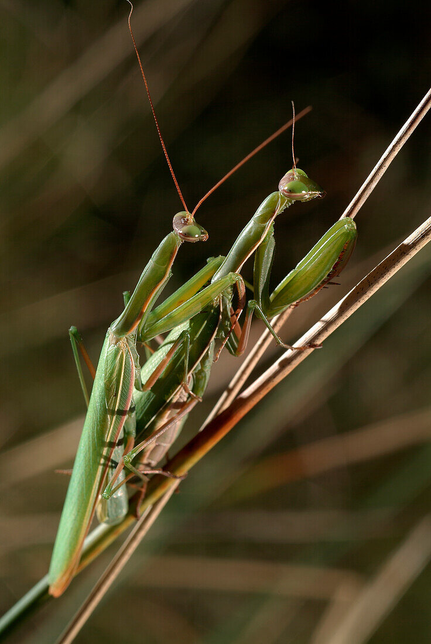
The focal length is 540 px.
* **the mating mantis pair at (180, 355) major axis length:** 6.6 centimetres
